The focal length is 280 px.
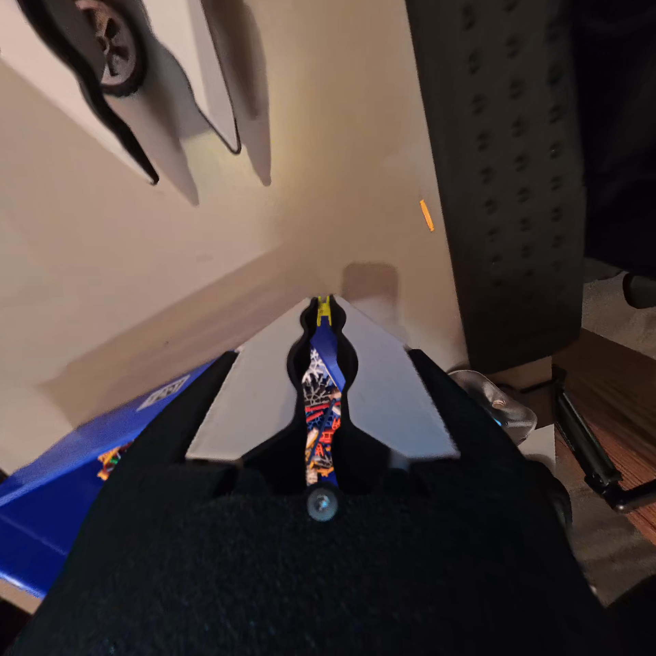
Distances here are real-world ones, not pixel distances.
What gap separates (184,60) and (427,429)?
17.1 centimetres

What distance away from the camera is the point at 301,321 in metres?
0.111

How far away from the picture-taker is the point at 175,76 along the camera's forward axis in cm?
17.7

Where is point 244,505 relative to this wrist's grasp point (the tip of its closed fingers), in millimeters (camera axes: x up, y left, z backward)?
(-48, 16, 101)

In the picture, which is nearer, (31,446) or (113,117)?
(113,117)

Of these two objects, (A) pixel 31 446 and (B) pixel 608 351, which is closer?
(A) pixel 31 446

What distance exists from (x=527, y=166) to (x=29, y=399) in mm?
463

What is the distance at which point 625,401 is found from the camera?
0.429 m

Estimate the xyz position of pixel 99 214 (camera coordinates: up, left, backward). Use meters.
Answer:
(0.084, 0.170, -0.205)

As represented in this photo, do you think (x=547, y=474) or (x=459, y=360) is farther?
(x=547, y=474)

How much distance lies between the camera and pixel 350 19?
172mm

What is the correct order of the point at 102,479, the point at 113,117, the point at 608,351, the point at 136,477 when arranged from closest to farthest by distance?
the point at 136,477 → the point at 113,117 → the point at 102,479 → the point at 608,351

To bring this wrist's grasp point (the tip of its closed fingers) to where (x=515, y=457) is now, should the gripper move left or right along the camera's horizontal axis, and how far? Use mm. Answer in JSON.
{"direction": "right", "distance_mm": 43}

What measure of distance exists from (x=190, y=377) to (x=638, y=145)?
0.348 m

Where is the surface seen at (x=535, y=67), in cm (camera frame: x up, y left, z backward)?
(16.2, -12.9, -17.1)

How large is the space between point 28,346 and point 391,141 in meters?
0.346

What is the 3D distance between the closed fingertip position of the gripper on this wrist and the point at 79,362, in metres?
0.250

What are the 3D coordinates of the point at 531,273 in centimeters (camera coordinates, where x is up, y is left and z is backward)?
(4.4, -16.6, -22.4)

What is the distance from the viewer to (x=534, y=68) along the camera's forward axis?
17.1 cm

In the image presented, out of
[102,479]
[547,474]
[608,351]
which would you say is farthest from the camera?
[608,351]

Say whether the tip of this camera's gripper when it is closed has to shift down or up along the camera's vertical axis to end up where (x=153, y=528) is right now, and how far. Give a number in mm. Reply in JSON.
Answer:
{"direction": "down", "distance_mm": 53}

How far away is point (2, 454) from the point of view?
0.283 meters

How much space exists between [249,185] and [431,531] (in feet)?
0.736

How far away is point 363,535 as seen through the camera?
47 mm

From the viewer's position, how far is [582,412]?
0.453m

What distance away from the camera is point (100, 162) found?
0.192 metres

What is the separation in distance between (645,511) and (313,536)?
621 mm
